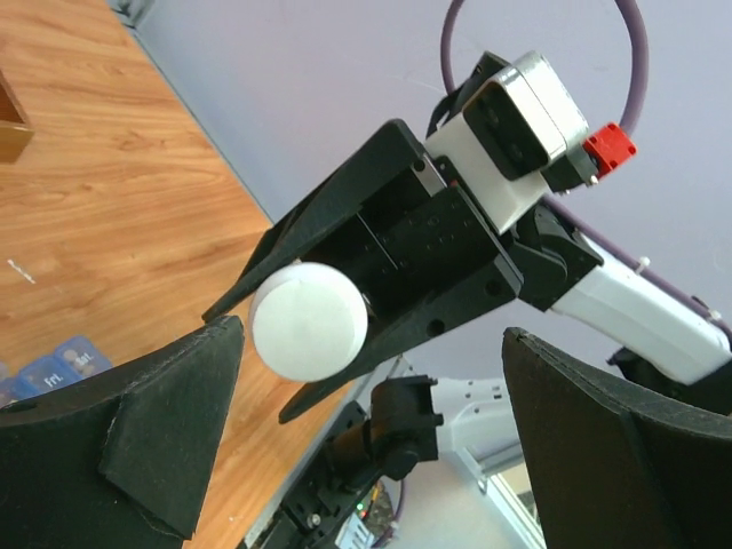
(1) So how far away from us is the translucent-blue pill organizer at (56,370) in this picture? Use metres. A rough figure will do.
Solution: 0.32m.
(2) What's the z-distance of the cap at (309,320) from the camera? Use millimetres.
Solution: 164mm.
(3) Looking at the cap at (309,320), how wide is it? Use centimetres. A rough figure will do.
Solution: 5cm.
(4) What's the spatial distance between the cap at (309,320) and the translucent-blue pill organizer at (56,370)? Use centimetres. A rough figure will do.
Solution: 27cm.
